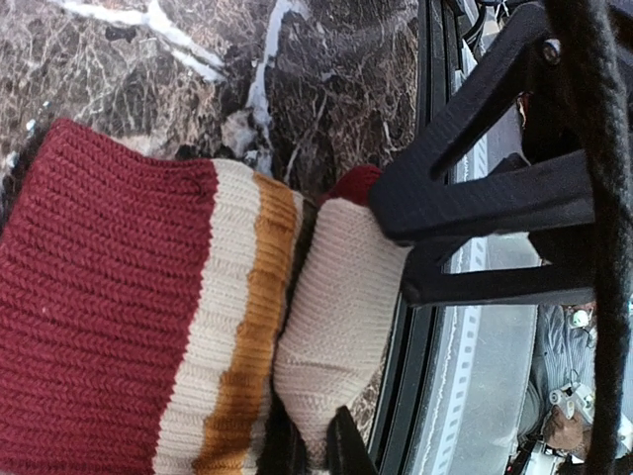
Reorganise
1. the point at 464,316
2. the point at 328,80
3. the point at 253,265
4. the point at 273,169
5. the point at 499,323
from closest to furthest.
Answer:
1. the point at 253,265
2. the point at 273,169
3. the point at 328,80
4. the point at 464,316
5. the point at 499,323

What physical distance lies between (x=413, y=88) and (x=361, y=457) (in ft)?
0.606

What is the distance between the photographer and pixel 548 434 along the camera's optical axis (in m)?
0.578

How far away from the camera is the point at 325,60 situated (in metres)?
0.123

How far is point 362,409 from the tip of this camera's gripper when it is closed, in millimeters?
51

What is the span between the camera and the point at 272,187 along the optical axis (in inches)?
3.32

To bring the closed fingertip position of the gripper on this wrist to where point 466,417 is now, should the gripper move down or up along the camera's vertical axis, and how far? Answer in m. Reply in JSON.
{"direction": "down", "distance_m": 0.089}

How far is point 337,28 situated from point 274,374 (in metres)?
0.138

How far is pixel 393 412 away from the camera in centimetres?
15.1

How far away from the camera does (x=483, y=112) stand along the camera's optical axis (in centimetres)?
7.1

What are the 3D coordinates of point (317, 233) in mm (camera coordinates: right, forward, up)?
(3, 90, 2)

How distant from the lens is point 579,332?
0.681m

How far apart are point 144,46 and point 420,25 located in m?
0.204

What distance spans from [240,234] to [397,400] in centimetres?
12.7

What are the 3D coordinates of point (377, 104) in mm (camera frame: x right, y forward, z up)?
(32, 147, 62)

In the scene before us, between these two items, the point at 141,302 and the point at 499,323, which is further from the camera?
the point at 499,323

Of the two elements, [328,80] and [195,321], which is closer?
[195,321]

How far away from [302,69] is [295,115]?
0.020 metres

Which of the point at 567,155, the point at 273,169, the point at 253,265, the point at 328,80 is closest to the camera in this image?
the point at 567,155

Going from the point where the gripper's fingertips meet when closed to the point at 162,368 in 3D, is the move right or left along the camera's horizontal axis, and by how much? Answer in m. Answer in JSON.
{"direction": "left", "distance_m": 0.033}

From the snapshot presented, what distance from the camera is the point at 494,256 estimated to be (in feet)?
0.869

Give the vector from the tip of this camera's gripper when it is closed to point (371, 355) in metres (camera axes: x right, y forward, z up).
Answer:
(0.015, -0.003, 0.020)

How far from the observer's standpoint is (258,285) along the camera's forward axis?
0.080 metres

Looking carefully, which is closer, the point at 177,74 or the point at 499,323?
the point at 177,74

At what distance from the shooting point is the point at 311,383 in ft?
0.259

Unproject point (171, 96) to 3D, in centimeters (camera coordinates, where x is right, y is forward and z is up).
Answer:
(-3.5, 7.8, 3.7)

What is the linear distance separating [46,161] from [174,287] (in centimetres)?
3.7
